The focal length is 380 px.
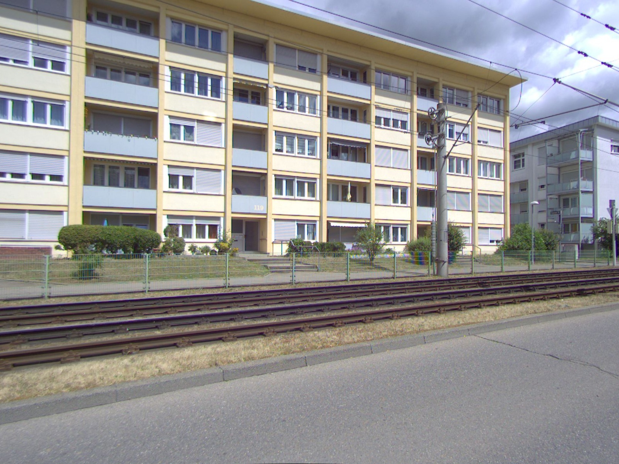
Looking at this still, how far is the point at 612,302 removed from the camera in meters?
8.85

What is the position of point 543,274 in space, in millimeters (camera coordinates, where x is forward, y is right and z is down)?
(17431, 10511, 1845)

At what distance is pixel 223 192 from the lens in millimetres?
21886

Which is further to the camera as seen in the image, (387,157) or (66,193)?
(387,157)

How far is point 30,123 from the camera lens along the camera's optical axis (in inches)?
702

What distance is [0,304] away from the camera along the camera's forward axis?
829cm

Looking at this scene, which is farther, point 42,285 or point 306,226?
point 306,226

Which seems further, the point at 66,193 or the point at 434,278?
the point at 66,193

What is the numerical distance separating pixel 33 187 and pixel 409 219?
2290 centimetres

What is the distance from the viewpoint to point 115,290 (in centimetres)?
1078

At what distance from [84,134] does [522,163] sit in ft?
159

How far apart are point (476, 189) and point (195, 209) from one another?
22.5m

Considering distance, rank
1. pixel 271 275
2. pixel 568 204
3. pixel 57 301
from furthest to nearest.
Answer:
pixel 568 204
pixel 271 275
pixel 57 301

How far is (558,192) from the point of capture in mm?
44043

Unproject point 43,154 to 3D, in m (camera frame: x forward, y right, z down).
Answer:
(18.14, -12.88, -3.61)

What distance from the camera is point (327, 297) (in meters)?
9.41

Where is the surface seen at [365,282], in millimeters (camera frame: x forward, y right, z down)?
(13856, 2029, 1765)

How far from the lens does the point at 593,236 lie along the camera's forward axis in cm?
4032

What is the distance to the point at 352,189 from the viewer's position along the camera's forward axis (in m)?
28.0

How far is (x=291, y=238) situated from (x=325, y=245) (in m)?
2.16

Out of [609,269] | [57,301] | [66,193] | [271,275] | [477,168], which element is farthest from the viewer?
[477,168]

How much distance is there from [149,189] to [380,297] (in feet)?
48.3

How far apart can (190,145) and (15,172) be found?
27.4ft
